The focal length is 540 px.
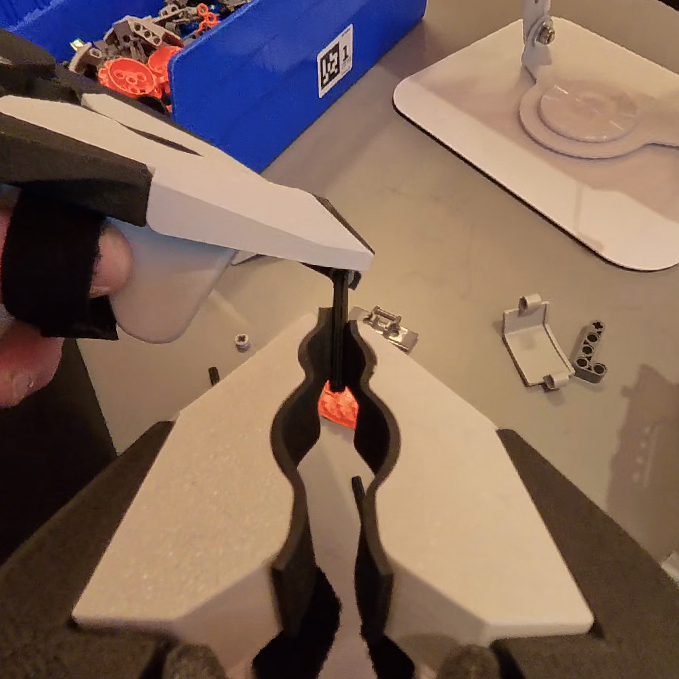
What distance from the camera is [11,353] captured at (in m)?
0.17

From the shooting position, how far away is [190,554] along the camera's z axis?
0.227 ft

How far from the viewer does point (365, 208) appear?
0.34 metres

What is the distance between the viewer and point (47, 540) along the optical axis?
7.1cm

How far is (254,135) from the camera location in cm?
32.8

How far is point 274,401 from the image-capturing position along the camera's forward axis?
0.325 ft

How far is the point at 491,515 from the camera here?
0.249 feet

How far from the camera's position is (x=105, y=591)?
6.4 centimetres
